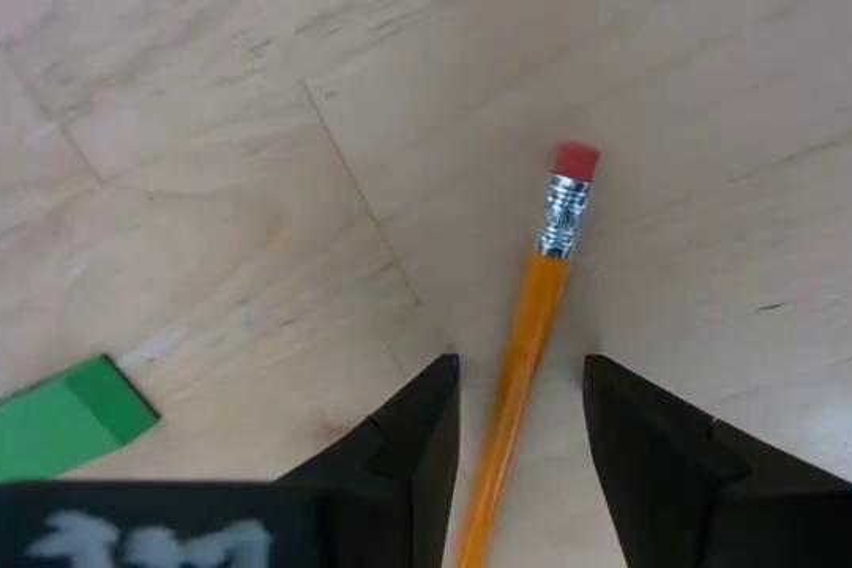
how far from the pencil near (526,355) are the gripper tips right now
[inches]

0.2 inches

